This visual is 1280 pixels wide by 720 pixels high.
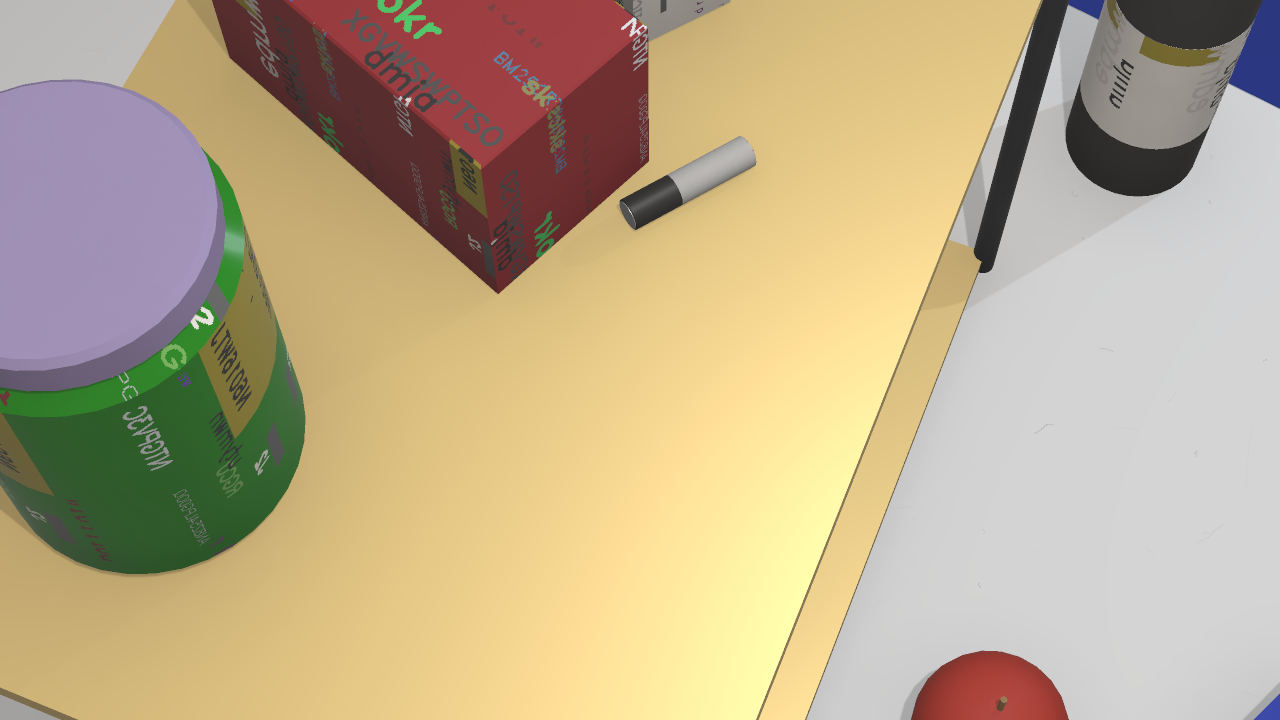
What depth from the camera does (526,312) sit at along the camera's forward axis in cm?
65.8

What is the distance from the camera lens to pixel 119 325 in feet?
1.669

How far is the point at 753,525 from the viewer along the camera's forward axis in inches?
24.65

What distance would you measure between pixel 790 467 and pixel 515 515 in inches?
3.20

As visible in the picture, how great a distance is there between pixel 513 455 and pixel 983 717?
0.264 meters

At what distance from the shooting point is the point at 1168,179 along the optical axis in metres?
0.968

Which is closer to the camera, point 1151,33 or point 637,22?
point 637,22

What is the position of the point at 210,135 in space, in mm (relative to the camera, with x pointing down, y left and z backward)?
(-71, 136, -687)

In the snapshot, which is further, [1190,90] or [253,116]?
[1190,90]

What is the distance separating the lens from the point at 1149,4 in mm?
861

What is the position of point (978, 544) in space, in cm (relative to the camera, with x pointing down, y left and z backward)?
(7.7, -14.1, -90.2)

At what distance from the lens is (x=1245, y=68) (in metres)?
1.872

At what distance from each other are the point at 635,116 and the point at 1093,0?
133.9 centimetres

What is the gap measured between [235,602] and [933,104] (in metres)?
0.267

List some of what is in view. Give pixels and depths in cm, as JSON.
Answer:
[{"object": "battery", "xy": [687, 182], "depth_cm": 66.6}]

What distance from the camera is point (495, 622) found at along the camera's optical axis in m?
0.614

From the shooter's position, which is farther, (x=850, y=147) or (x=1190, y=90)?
(x=1190, y=90)

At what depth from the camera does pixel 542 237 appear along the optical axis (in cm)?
65.7
